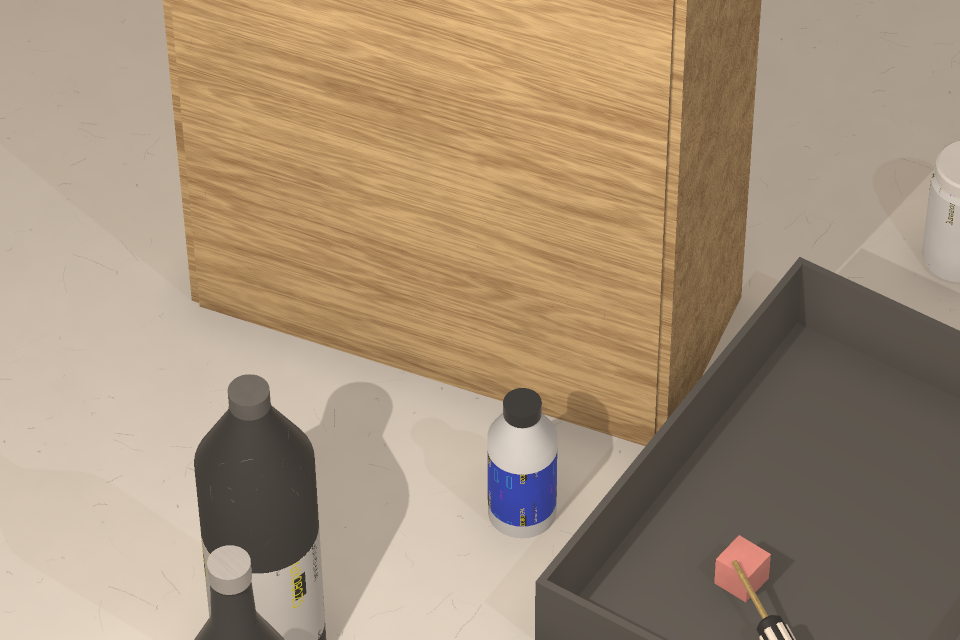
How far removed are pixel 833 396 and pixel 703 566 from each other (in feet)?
0.684

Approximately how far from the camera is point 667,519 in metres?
2.962

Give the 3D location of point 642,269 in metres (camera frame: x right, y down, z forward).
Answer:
(0.125, -0.039, 2.862)

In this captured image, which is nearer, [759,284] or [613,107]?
[613,107]

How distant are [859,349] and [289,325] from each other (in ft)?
1.549

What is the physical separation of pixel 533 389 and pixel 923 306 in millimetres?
347

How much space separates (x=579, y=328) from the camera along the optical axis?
9.655 feet

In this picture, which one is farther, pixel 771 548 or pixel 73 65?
pixel 73 65

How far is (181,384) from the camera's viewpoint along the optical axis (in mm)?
3063

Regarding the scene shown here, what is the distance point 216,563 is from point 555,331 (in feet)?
1.615

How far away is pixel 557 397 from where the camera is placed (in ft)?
9.896

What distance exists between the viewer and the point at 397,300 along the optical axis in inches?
118.46

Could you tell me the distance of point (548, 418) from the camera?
3036 mm

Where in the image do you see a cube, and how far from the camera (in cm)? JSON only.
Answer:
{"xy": [748, 563], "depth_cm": 289.3}

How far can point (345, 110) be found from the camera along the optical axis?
2.868 meters

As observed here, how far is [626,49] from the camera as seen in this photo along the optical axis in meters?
2.696

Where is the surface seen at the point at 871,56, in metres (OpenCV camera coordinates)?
(0.348, -0.234, 3.313)
